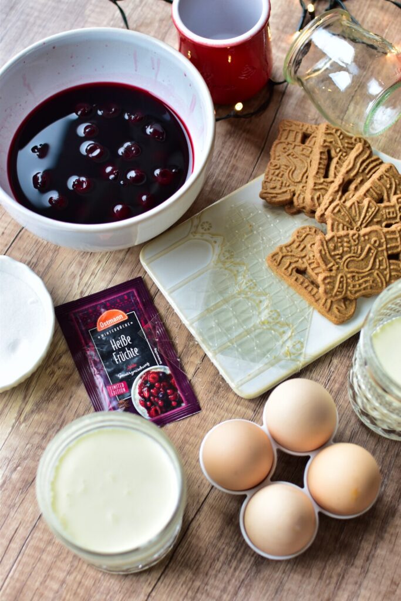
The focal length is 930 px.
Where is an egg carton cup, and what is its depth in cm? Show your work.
Position in the image: (269, 482)
Endpoints: (206, 434), (350, 519)
Apparent size = √((350 - 206)² + (519 - 434)²) = 167 px
Actual size ≈ 10.5 cm
Depth = focal length · actual size / apparent size = 930 · 10.5 / 167 = 58.5 cm
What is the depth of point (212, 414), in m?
0.611
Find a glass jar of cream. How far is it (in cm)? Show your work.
Position in the image: (113, 490)
Endpoints: (80, 418), (147, 567)
Apparent size = √((147 - 80)² + (567 - 418)²) = 163 px
Actual size ≈ 9.5 cm
Depth = focal length · actual size / apparent size = 930 · 9.5 / 163 = 54.2 cm
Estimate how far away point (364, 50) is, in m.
0.649
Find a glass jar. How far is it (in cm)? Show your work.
Position in the image: (48, 477)
Endpoints: (77, 419), (147, 567)
Apparent size = √((147 - 77)² + (567 - 419)²) = 164 px
Actual size ≈ 9.5 cm
Depth = focal length · actual size / apparent size = 930 · 9.5 / 164 = 53.9 cm
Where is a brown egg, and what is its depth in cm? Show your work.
Position in the image: (344, 479)
Endpoints: (314, 458), (374, 499)
Apparent size = √((374 - 314)² + (499 - 458)²) = 73 px
Actual size ≈ 4.4 cm
Depth = focal length · actual size / apparent size = 930 · 4.4 / 73 = 56.1 cm
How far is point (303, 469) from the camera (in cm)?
59.8
